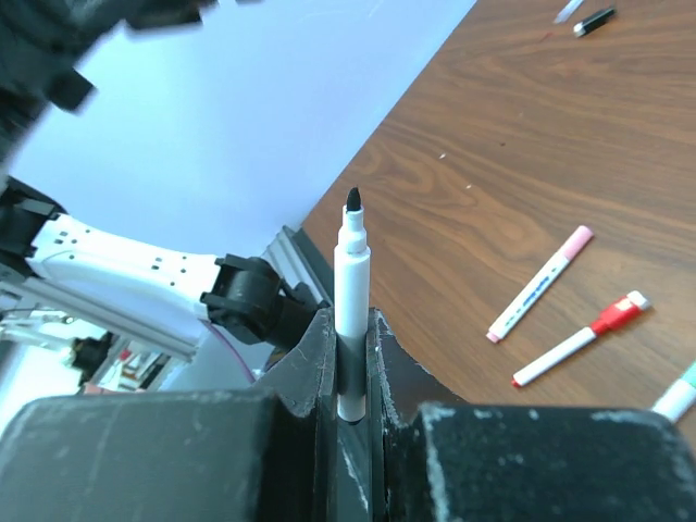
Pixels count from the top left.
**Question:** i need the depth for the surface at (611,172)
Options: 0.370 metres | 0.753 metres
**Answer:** 0.370 metres

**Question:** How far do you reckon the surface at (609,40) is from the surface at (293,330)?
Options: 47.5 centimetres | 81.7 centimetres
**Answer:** 47.5 centimetres

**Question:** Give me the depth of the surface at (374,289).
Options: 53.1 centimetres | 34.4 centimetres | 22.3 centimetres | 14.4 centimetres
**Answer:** 53.1 centimetres

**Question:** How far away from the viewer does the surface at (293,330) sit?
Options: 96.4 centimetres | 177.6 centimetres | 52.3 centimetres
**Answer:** 52.3 centimetres

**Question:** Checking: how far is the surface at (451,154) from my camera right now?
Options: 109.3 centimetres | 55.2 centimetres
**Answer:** 55.2 centimetres

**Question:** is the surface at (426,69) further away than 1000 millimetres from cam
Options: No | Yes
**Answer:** No

